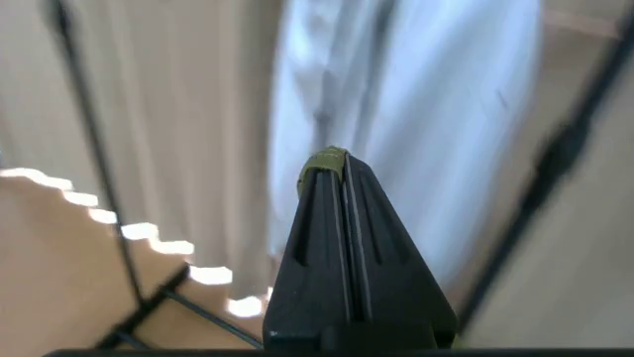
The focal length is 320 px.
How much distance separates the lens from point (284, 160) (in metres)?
0.509

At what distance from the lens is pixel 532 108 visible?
1.660 ft

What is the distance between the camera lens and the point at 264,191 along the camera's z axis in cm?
78.1

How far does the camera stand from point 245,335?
88.9cm

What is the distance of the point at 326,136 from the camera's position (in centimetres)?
40.6
